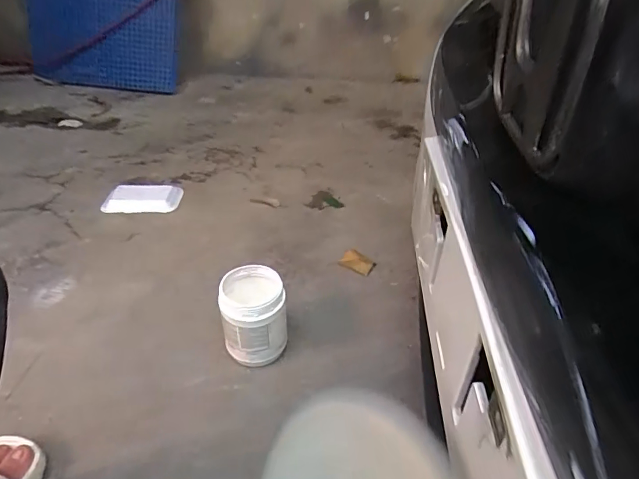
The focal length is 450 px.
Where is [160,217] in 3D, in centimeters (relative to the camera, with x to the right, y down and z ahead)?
(-35.4, -5.0, 100.8)

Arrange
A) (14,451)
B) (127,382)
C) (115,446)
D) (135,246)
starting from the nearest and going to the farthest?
(14,451), (115,446), (127,382), (135,246)

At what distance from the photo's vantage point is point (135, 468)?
0.59m

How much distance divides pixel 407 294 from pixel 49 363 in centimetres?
61.3

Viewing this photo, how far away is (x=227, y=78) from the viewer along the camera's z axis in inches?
68.40

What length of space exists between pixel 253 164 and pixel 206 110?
0.36m

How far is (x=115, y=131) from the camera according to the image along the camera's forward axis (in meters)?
1.26

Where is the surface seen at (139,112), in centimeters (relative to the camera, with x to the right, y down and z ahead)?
(-52.5, -37.1, 132.7)

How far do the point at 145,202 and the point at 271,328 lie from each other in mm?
514

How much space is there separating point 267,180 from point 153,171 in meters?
0.30

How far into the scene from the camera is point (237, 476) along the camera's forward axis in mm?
572

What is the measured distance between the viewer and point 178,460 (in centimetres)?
59.8

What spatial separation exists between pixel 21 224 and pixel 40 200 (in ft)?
0.36

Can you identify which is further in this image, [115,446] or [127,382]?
[127,382]

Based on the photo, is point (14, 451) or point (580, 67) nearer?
point (580, 67)

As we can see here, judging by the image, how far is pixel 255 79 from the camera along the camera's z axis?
66.60 inches

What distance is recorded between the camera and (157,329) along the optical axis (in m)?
0.78

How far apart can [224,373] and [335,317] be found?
0.22 meters

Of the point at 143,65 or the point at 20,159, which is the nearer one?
the point at 20,159

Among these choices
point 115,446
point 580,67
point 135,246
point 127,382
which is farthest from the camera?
point 135,246

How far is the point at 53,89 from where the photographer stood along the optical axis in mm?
1421

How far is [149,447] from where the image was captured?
0.61 meters

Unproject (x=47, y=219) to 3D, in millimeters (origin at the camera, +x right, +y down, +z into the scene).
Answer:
(-586, -43, 980)
